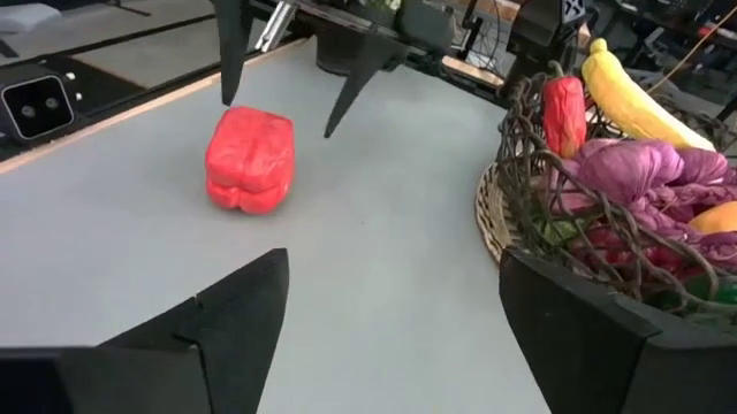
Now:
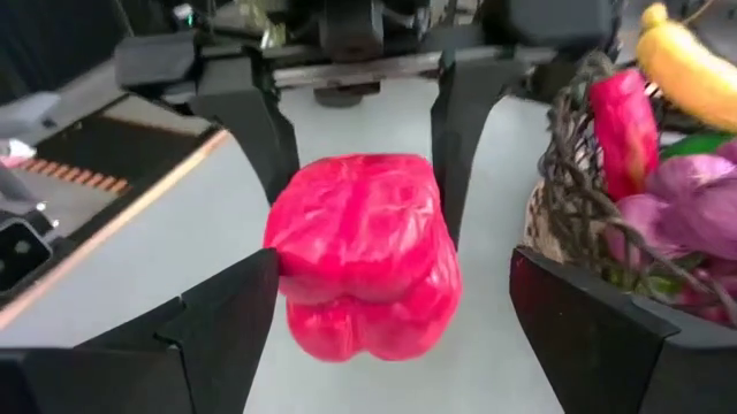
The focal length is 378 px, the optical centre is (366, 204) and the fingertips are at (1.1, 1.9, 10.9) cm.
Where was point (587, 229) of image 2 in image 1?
[525, 166]
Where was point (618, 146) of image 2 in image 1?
[559, 133]
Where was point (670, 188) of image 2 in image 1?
[587, 156]
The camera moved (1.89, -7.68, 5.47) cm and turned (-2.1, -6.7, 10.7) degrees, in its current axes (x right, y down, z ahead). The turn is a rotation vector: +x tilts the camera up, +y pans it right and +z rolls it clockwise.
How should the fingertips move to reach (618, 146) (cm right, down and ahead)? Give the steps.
Same point in image 1: (559, 133)
Lens distortion: small
Corrected for the turn = (559, 133) rotated by (2.1, 6.7, -10.7) degrees = (601, 71)
Parallax in y = 71 - 146 = -75 px
Pixels from centre = 71 - 204 = -133 px
Depth = (focal length * move down - pixels from centre * move ahead) / parallax = (378 * (-7.68) - (-133) * 5.47) / (-75) = (-2903.04 - (-727.51)) / (-75) = -2175.53 / (-75) = 29.0 cm
Right of the camera ≈ 19.7 cm
Down from the camera ≈ -4.5 cm
From the fingertips = (right, down, depth) - fingertips = (19.7, -4.5, 29.0) - (1.1, 1.9, 10.9) = (18.6, -6.4, 18.1) cm
Between the fingers? no
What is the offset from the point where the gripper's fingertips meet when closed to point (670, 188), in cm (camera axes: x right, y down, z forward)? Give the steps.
Same point in image 1: (587, 156)
Lens distortion: small
Corrected for the turn = (587, 156) rotated by (2.1, 6.7, -10.7) degrees = (637, 89)
Parallax in y = 89 - 188 = -99 px
Pixels from centre = 89 - 204 = -115 px
Depth = (focal length * move down - pixels from centre * move ahead) / parallax = (378 * (-7.68) - (-115) * 5.47) / (-99) = (-2903.04 - (-629.05)) / (-99) = -2273.99 / (-99) = 23.0 cm
Right of the camera ≈ 18.9 cm
Down from the camera ≈ -1.0 cm
From the fingertips = (right, down, depth) - fingertips = (18.9, -1.0, 23.0) - (1.1, 1.9, 10.9) = (17.8, -2.9, 12.1) cm
Between the fingers? no
